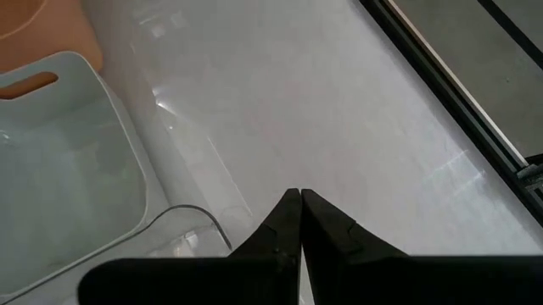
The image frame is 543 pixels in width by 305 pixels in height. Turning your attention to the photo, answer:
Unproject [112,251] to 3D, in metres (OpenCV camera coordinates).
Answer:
(-0.175, 0.105, 0.295)

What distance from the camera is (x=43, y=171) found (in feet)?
1.025

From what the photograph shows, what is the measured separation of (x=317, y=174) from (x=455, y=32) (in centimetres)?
150.8

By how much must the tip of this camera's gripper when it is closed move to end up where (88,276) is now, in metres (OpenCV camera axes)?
(-0.035, -0.002, -0.073)

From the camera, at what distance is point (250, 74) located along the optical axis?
0.362 m

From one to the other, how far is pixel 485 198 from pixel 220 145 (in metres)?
0.327

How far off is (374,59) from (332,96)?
3.29 inches

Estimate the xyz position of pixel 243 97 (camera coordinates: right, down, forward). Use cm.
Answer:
(-4.0, -7.3, 35.3)

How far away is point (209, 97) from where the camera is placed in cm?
35.1

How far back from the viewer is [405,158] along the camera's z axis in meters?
0.340

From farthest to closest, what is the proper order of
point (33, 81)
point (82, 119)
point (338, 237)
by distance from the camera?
point (82, 119), point (33, 81), point (338, 237)

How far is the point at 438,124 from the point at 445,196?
0.308 ft

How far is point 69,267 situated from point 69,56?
19.5 cm

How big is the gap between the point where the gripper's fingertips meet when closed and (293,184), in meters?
0.218

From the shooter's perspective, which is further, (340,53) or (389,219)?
(340,53)

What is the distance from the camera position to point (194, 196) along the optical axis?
1.040ft

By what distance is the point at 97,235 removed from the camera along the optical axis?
299 mm

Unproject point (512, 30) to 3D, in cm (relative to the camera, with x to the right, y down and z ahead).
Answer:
(122.5, -63.8, 140.5)

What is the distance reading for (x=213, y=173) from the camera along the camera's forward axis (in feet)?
1.067

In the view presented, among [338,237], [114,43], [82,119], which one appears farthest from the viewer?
[114,43]

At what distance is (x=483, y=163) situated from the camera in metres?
0.342

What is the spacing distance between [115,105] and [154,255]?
0.165 m

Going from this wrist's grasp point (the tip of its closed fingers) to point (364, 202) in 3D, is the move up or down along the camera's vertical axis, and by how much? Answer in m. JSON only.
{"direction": "down", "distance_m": 0.038}

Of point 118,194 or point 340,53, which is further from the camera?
point 340,53

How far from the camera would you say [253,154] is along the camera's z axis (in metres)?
0.333

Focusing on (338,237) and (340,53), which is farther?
(340,53)

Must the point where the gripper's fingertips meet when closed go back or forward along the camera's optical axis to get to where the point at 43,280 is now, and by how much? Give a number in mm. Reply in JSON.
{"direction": "forward", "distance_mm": 98}
